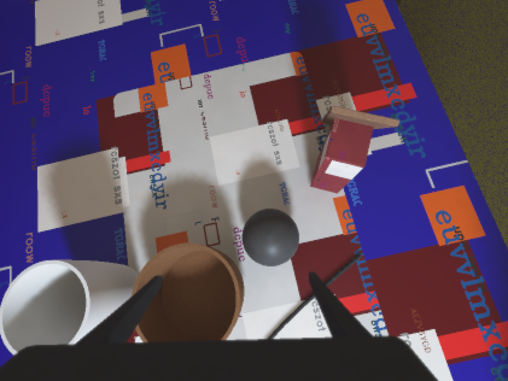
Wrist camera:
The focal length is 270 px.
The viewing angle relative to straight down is 15 deg.
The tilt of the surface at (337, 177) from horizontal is 90 deg.
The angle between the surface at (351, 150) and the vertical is 90 deg.
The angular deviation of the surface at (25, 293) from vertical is 1 deg.
